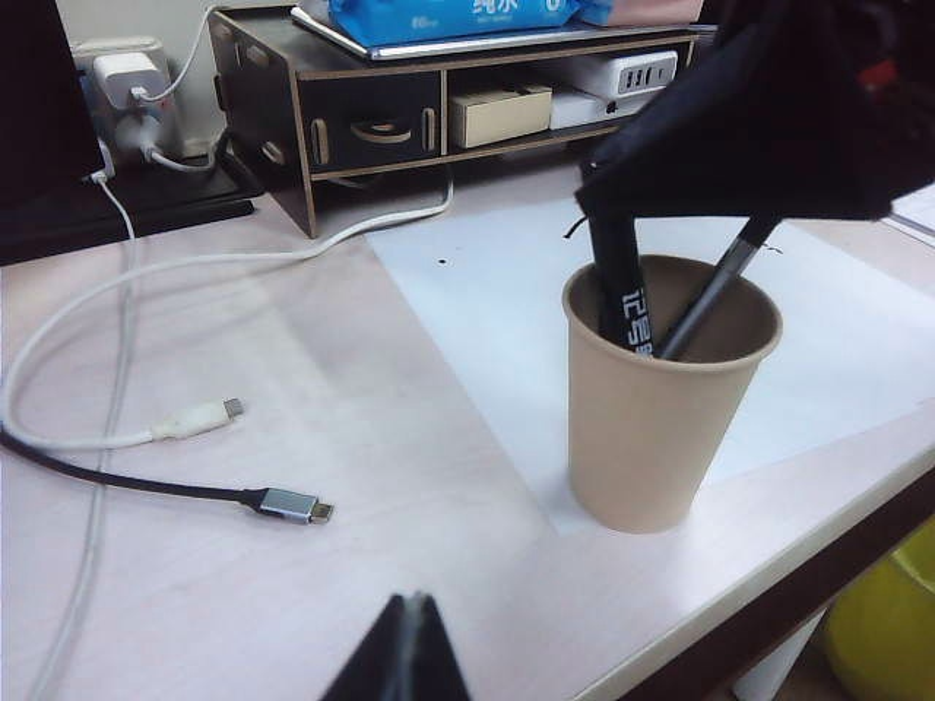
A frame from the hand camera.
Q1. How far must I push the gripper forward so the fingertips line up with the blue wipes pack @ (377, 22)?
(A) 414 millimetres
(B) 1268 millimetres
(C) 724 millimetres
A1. (A)

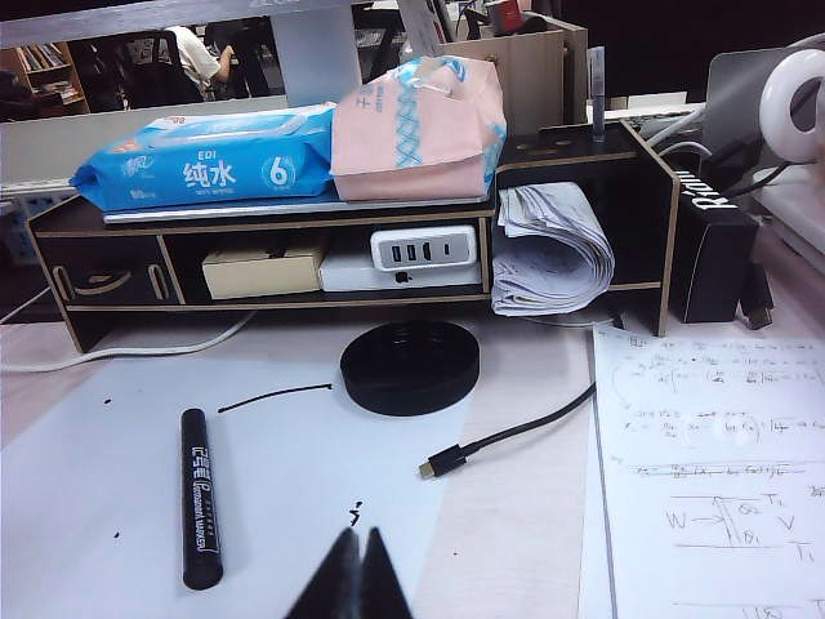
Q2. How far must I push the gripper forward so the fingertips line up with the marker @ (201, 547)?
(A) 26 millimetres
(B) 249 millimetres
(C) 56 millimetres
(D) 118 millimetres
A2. (D)

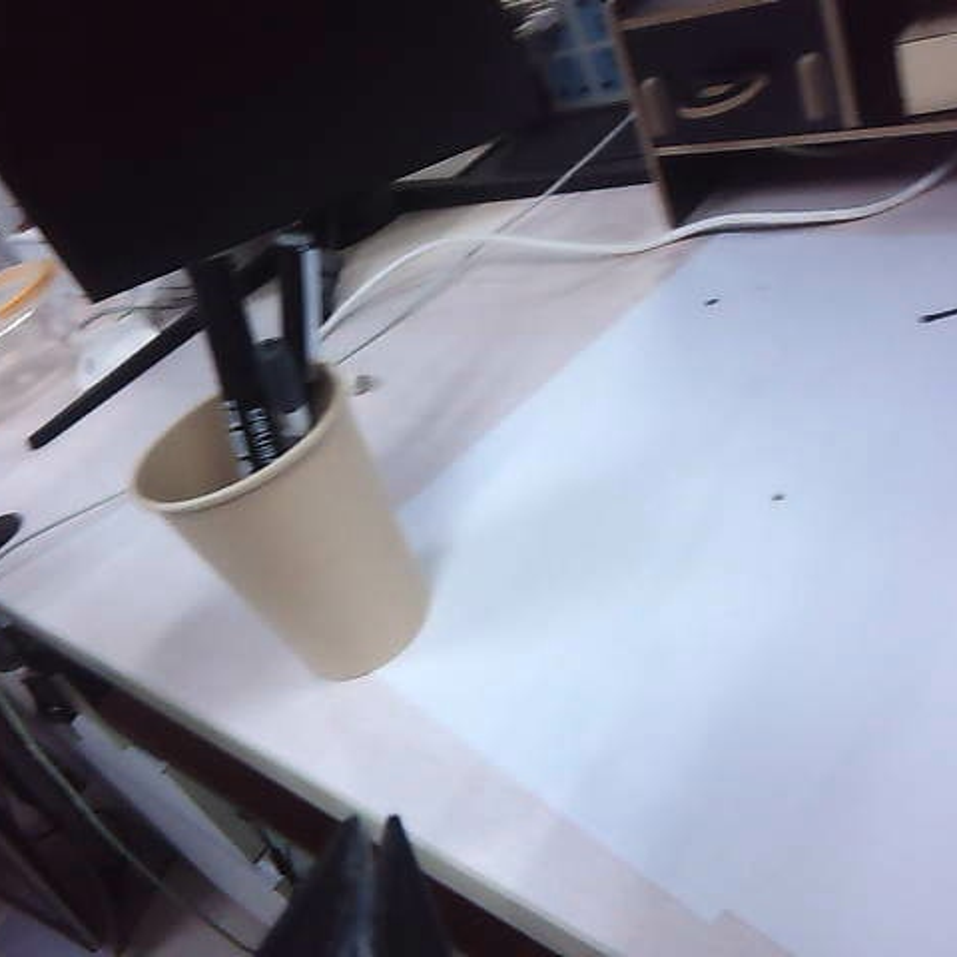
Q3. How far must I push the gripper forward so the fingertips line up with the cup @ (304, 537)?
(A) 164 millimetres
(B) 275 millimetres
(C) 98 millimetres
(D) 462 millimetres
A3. (A)

